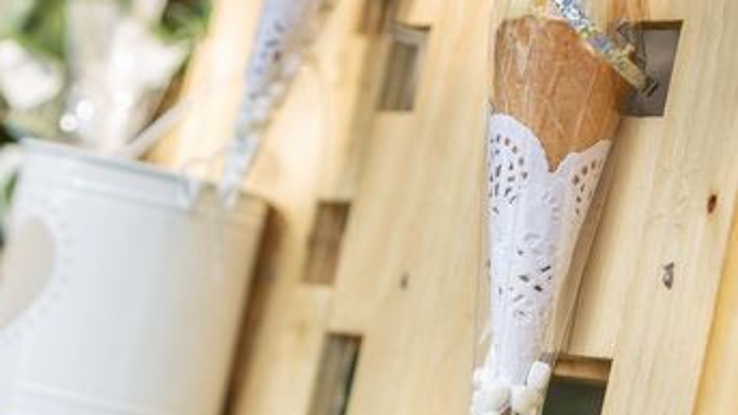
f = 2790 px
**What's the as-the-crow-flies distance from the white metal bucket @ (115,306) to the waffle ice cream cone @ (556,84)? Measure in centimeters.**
22.1cm

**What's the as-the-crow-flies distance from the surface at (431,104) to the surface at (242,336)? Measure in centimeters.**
13.4cm

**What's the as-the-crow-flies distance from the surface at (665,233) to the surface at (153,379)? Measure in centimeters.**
23.1cm

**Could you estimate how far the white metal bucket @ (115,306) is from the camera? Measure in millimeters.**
1063mm

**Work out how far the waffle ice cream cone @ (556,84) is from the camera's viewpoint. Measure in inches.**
35.8in

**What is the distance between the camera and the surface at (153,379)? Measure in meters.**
1.061m

